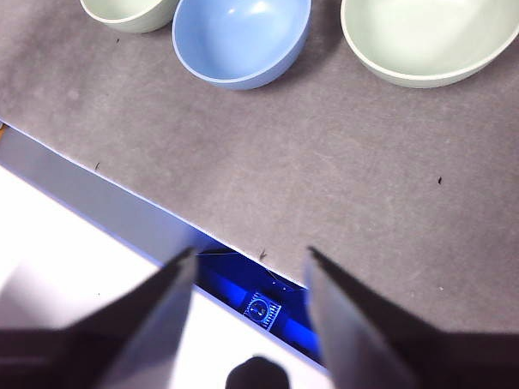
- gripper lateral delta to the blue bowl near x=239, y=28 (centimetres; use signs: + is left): 1
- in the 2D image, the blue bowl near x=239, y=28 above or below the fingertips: above
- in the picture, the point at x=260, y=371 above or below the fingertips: below
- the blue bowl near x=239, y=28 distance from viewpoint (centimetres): 42
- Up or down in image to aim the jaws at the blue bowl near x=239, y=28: up
